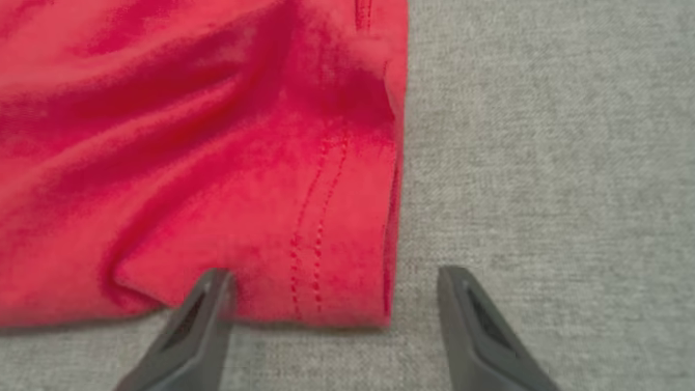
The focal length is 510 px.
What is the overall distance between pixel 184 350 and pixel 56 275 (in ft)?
0.173

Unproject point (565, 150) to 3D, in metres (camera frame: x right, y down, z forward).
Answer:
(0.052, -0.010, 0.127)

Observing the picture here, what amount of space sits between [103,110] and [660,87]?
14.3cm

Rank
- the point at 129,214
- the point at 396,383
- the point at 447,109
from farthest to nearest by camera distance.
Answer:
the point at 447,109 → the point at 129,214 → the point at 396,383

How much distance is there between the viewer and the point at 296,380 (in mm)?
102

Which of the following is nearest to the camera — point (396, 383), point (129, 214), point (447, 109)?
point (396, 383)

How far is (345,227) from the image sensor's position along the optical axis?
111 mm

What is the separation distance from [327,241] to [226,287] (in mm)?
23

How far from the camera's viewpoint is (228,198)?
0.124 m

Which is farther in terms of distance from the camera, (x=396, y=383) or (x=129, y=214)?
(x=129, y=214)

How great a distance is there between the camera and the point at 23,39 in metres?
0.187

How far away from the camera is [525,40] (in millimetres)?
152

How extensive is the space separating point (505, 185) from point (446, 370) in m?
0.047

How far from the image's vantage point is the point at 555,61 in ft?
0.477

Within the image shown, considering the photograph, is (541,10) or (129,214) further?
(541,10)

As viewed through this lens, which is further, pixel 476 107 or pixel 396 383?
pixel 476 107

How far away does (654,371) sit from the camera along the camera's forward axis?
0.315 feet

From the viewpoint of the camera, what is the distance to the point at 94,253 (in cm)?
11.4

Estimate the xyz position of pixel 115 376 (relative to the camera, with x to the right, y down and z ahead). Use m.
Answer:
(-0.051, 0.040, 0.108)

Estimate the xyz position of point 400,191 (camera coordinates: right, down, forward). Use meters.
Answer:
(0.013, -0.001, 0.126)

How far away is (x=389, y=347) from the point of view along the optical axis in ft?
0.339

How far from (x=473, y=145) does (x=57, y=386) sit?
0.113 m

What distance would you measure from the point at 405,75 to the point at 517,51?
1.26 inches
